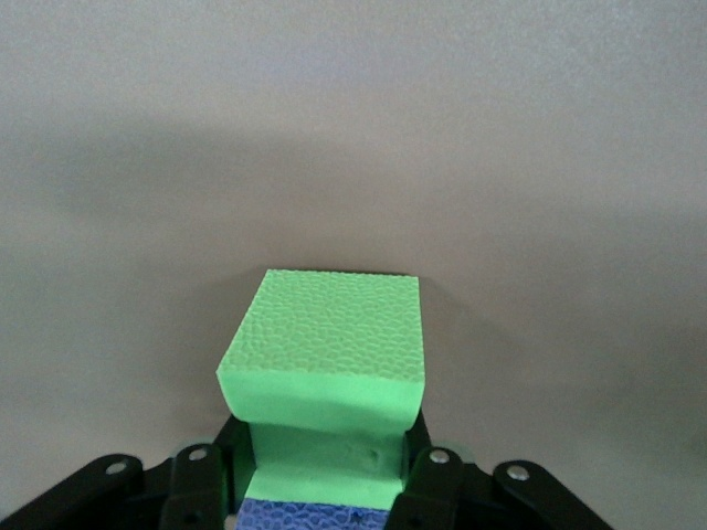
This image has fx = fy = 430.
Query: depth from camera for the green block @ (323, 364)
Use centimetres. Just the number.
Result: 11.6
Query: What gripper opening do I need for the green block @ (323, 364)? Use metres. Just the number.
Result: 0.055
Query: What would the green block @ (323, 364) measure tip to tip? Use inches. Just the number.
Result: 3.1
